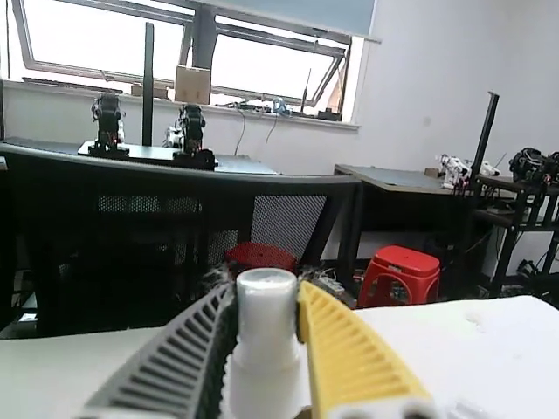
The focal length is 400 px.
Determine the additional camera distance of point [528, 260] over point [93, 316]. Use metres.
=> With point [93, 316] set to zero depth, point [528, 260] sits at 1.70 metres.
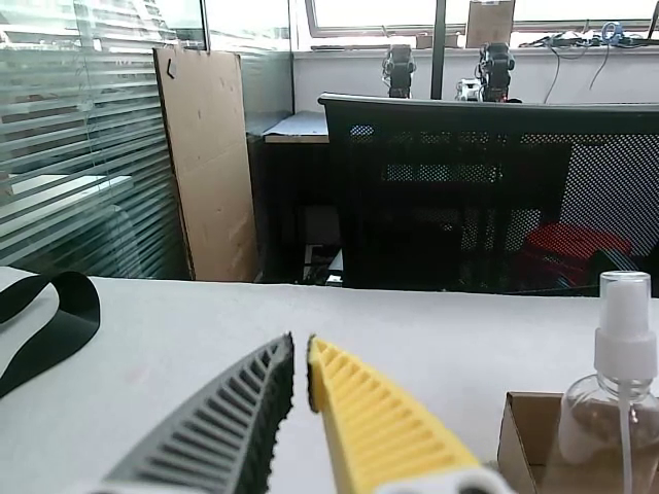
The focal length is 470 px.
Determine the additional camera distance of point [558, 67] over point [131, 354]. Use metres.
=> With point [131, 354] set to zero depth, point [558, 67] sits at 1.40 metres.
